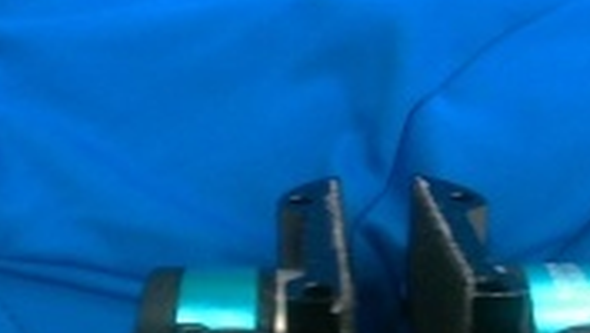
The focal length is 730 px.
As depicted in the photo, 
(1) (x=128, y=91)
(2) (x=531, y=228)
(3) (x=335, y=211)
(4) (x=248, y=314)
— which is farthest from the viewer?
(1) (x=128, y=91)

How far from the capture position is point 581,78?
142mm

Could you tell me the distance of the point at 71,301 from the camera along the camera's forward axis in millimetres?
131

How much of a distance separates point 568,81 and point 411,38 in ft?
0.102

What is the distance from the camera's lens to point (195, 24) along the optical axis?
0.150 metres

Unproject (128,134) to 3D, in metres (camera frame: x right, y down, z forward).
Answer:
(-0.033, -0.006, 0.145)

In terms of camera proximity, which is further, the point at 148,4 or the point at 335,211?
the point at 148,4

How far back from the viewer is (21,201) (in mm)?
134

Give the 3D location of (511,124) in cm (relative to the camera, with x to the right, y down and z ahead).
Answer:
(4.0, -0.7, 13.6)

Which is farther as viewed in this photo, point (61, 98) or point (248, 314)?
point (61, 98)

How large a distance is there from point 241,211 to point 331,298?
57 millimetres

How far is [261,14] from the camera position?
0.493 feet

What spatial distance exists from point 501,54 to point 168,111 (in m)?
0.067

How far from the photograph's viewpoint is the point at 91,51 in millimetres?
150

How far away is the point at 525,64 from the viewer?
144 millimetres

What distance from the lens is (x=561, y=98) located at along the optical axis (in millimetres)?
139

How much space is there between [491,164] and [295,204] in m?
0.044

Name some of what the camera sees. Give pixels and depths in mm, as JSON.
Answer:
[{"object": "blue cloth", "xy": [265, 11], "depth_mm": 150}]
